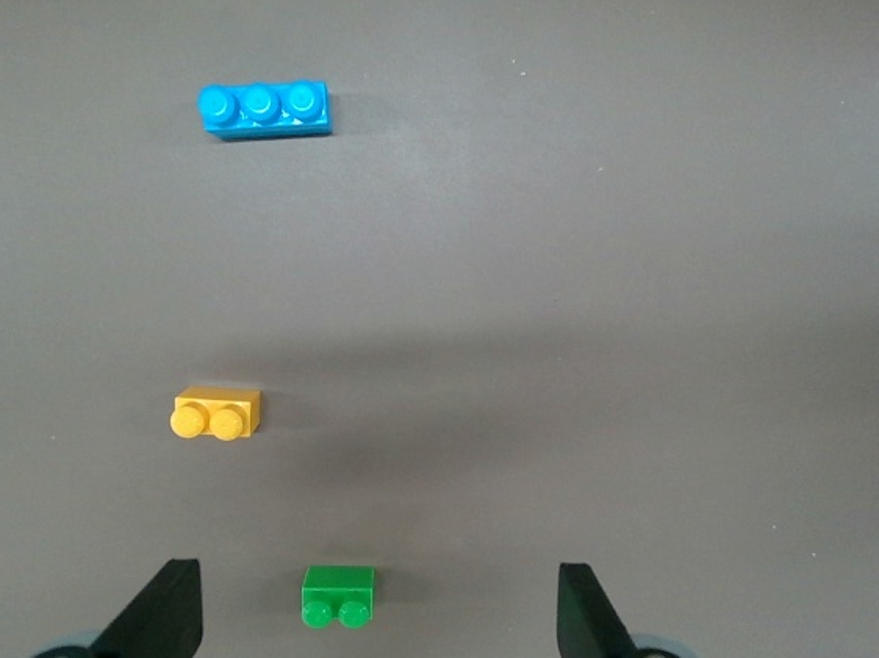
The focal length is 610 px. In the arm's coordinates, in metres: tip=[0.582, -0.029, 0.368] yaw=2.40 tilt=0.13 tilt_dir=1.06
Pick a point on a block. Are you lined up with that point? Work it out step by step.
Block: at (261, 110)
Spot straight below the gripper: (396, 329)
Error right in the picture ≈ -0.094 m
Error up in the picture ≈ 0.175 m
Picture right, in the arm's axes = (cos(yaw), sin(yaw)) = (cos(2.40), sin(2.40)) = (-0.737, 0.675)
Picture up, in the arm's axes = (-sin(yaw), cos(yaw)) = (-0.675, -0.737)
Move = error right * picture right + error up * picture up = -0.094 * (-0.737, 0.675) + 0.175 * (-0.675, -0.737) = (-0.049, -0.192) m
Target = tip + move = (0.582, -0.029) + (-0.049, -0.192) = (0.533, -0.221) m
Distance to move = sqrt((-0.049)^2 + (-0.192)^2) = 0.198 m
Lined up (within 0.02 m)? 0.198 >= 0.02, so no
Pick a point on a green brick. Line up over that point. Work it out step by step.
Green brick: at (333, 591)
Spot straight below the gripper: (396, 329)
Error right in the picture ≈ -0.062 m
Error up in the picture ≈ -0.227 m
Picture right, in the arm's axes = (cos(yaw), sin(yaw)) = (cos(2.40), sin(2.40)) = (-0.737, 0.675)
Picture up, in the arm's axes = (-sin(yaw), cos(yaw)) = (-0.675, -0.737)
Move = error right * picture right + error up * picture up = -0.062 * (-0.737, 0.675) + (-0.227) * (-0.675, -0.737) = (0.199, 0.125) m
Target = tip + move = (0.582, -0.029) + (0.199, 0.125) = (0.781, 0.096) m
Distance to move = sqrt(0.199^2 + 0.125^2) = 0.235 m
Lined up already (within 0.02 m)? 0.235 >= 0.02, so no
